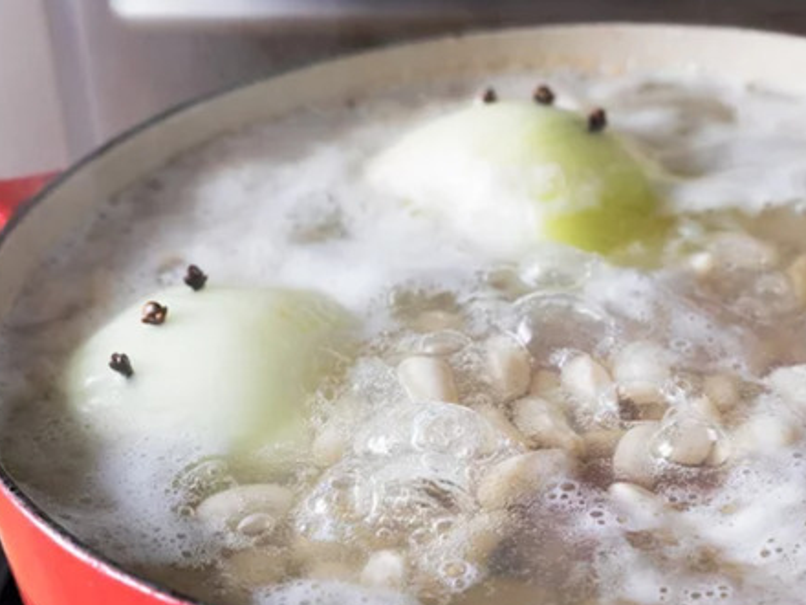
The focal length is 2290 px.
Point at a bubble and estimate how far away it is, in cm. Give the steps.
Pixel: (561, 325)
Opposite edges: (517, 318), (614, 332)
Apparent span = √((614 - 517)² + (332 - 318)²) = 98 px
Actual span ≈ 2.2 cm
Distance from the camera = focal length · actual span / apparent span = 2290 · 2.2 / 98 = 51.4 cm
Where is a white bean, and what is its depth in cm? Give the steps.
Pixel: (244, 505)
Opposite edges: (196, 516), (294, 494)
Apparent span = √((294 - 196)² + (516 - 494)²) = 100 px
Actual span ≈ 2.0 cm
Distance from the camera = focal length · actual span / apparent span = 2290 · 2.0 / 100 = 45.8 cm
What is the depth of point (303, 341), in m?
0.504
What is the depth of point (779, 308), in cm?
52.1
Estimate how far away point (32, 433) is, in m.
0.489
